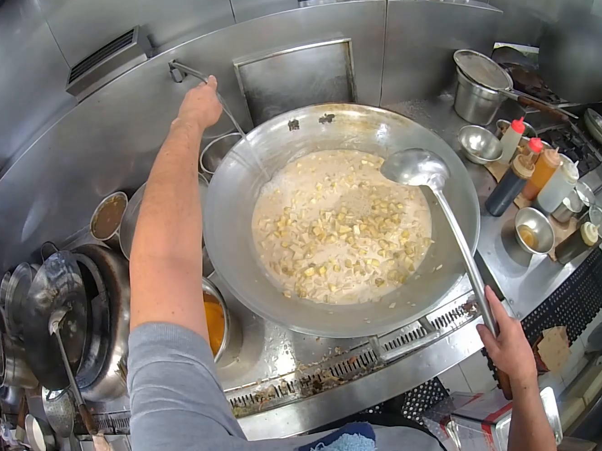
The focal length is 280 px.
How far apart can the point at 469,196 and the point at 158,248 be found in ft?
1.769

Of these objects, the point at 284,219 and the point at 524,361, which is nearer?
the point at 524,361

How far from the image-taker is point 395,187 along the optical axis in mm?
623

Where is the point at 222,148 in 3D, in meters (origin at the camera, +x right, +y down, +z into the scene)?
(-0.256, -0.250, 0.852)

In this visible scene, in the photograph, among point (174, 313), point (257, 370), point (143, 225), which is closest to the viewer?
point (174, 313)

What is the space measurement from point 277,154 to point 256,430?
0.662 metres

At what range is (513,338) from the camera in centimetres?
30.3

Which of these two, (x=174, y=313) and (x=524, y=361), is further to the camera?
(x=524, y=361)

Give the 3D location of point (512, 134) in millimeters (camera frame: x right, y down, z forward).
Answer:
(666, -302, 664)

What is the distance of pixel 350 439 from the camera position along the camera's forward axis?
17.4 cm

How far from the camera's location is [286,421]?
0.509 meters

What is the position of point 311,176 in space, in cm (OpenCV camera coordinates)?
(2.4, -12.0, 67.0)

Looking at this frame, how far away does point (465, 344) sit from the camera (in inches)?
20.68

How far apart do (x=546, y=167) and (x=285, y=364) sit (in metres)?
0.947

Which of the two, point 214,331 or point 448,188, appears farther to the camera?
point 214,331

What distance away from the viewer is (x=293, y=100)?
2.618 ft

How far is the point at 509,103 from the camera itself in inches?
35.55

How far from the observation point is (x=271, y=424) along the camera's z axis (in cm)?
50.6

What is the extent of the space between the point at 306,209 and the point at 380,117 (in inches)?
11.75

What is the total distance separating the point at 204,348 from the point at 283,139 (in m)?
0.557

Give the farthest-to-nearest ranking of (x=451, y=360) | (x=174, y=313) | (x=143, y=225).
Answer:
(x=451, y=360) > (x=143, y=225) > (x=174, y=313)

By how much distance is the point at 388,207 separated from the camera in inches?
23.50

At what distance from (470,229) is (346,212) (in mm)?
267
